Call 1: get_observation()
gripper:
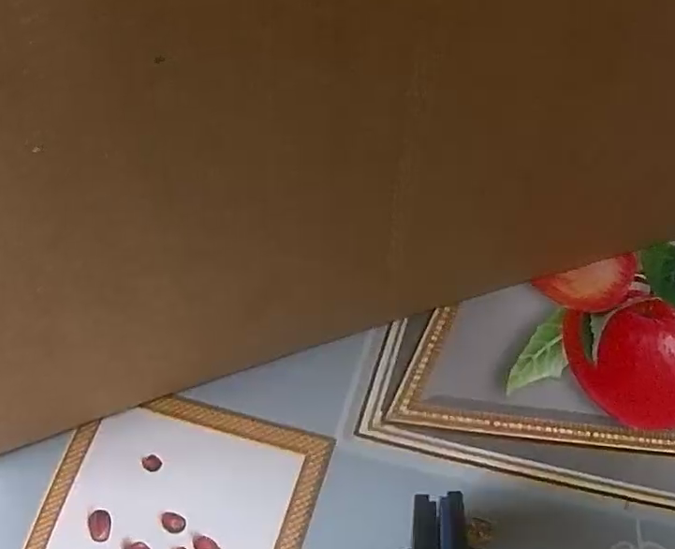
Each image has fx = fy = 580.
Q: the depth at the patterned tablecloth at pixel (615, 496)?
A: 11.9 cm.
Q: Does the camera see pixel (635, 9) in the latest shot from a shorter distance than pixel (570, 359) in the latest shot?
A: Yep.
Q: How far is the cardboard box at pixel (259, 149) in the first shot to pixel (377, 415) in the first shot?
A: 7.2 cm.
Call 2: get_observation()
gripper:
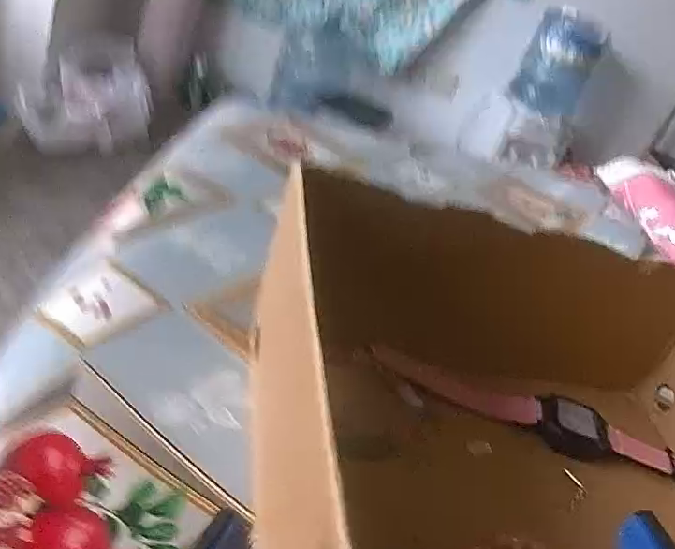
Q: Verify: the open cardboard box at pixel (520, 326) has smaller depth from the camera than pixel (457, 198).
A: Yep.
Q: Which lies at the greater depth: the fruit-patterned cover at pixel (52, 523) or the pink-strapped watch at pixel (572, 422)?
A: The pink-strapped watch.
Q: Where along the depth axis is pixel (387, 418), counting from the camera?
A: 30.5 cm.
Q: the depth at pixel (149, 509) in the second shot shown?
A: 21.9 cm.
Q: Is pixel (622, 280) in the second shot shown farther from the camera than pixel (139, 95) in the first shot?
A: Yep.
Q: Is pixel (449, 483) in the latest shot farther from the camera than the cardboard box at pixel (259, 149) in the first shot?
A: Yep.
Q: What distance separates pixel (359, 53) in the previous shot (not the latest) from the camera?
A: 8.6 cm.
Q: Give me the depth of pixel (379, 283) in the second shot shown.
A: 32.4 cm.
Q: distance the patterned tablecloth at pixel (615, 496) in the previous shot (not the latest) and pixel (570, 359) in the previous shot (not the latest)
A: 4.0 cm.
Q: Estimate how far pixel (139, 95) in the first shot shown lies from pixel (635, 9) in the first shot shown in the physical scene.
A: 8.7 cm.
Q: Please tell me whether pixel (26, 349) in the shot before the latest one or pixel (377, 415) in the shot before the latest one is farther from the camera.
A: Pixel (377, 415) in the shot before the latest one.
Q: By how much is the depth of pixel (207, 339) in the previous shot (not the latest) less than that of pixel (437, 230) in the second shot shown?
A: 18.0 cm.
